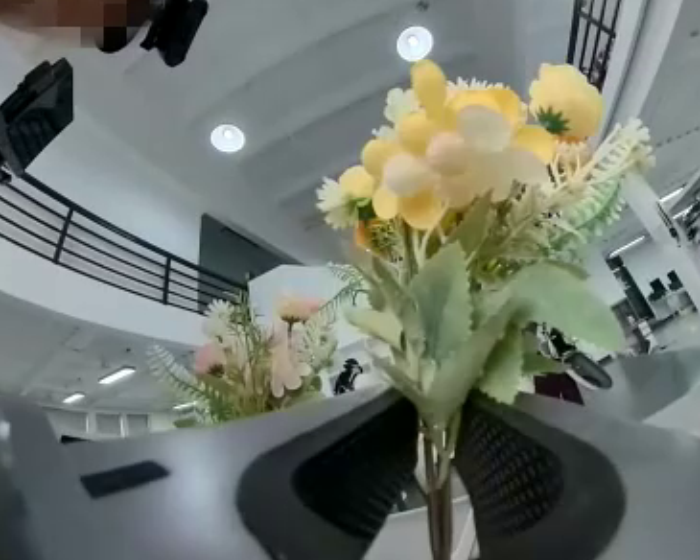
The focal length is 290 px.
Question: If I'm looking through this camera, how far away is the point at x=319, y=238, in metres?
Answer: I'd say 8.165 metres.

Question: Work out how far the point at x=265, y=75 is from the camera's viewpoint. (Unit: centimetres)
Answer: 417.5 centimetres or so.

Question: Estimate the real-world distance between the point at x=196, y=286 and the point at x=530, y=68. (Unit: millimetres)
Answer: 7303 millimetres

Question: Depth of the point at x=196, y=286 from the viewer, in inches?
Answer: Around 184.6 inches.

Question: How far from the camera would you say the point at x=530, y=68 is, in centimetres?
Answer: 404.5 centimetres from the camera.

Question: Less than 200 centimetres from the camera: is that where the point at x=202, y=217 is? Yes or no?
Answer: no

